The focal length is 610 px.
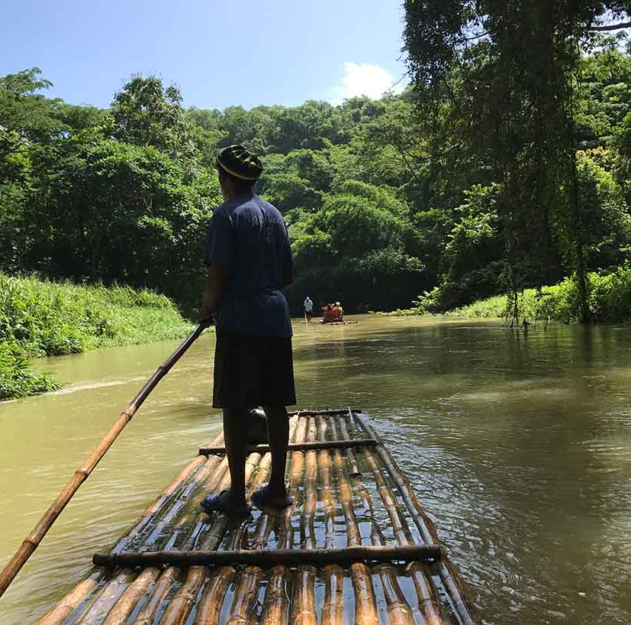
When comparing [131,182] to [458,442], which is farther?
[131,182]

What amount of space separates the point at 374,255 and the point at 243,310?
31.6 meters

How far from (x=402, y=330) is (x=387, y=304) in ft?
52.5

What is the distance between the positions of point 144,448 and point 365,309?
30211mm

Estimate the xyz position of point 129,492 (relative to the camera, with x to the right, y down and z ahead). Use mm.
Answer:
(-1151, 1110, 3737)

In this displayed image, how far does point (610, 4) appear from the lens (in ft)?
36.1

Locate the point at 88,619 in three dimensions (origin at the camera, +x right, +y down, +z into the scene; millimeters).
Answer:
(-714, 965, 1902)

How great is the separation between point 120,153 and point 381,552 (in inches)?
947

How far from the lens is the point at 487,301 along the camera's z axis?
24945 mm

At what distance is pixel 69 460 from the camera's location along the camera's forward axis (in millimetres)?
4540

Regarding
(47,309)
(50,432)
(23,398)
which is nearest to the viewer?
(50,432)

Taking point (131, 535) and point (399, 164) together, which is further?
point (399, 164)

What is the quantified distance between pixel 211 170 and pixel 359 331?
1984cm

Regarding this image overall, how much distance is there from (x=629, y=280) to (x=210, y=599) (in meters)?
15.7

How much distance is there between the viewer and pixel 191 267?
1049 inches

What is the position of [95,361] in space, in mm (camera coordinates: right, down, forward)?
(-4503, 1008, 12406)

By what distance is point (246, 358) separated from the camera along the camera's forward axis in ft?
9.13

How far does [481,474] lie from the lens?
149 inches

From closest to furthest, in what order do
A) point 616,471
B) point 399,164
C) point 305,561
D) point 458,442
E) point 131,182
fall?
point 305,561, point 616,471, point 458,442, point 131,182, point 399,164

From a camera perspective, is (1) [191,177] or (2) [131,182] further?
(1) [191,177]

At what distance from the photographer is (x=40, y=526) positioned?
198 centimetres

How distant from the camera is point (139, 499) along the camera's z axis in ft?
11.8

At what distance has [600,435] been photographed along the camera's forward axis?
4.54m
